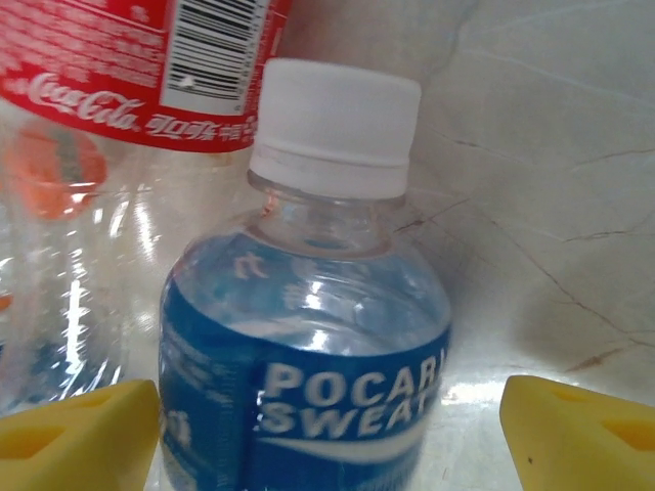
From the camera's view, to reach the red-labelled bottle seen at (133, 61), which way must the Pocari Sweat bottle seen at (308, 348) travel horizontally?
A. right
B. left
Answer: B.
Image question: is the red-labelled bottle seen at (133, 61) up or down from the Pocari Sweat bottle seen at (308, 348)?
A. up
B. down
Answer: A.
